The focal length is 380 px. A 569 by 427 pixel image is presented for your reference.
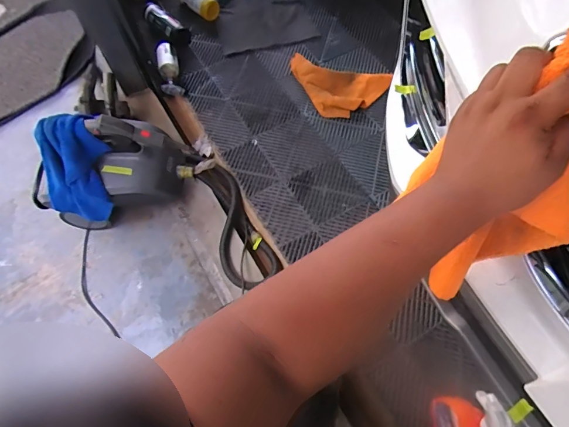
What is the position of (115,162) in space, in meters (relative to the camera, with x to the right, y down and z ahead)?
(-0.459, -0.139, 1.040)

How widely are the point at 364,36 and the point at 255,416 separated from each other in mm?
1584

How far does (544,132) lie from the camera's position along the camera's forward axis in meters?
0.302

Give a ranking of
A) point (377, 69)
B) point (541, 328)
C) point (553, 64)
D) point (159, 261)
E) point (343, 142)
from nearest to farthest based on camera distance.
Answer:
point (553, 64)
point (541, 328)
point (159, 261)
point (343, 142)
point (377, 69)

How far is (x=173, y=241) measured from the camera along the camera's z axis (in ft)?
3.846

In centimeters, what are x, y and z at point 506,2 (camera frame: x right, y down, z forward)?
(22.9, -21.8, 39.6)

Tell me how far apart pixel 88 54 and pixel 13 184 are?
0.602 meters

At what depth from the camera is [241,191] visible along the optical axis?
1.232m

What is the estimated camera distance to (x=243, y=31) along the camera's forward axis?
61.49 inches

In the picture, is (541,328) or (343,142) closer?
(541,328)

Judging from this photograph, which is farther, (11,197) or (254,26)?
(254,26)

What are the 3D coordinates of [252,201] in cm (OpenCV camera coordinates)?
(-10.0, -3.8, 121.2)

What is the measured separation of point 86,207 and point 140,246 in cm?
19.1

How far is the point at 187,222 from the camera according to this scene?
1203 mm

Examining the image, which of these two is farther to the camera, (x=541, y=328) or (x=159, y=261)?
(x=159, y=261)

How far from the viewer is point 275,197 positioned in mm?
1220

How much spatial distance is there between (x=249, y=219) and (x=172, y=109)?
21.68 inches

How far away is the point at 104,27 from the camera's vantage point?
1.400 m

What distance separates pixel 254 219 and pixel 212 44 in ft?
2.796

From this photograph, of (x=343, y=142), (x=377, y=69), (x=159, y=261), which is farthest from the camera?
(x=377, y=69)

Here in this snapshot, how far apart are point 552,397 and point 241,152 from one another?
3.399ft

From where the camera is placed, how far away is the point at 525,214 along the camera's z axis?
37.0cm

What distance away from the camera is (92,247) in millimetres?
1186
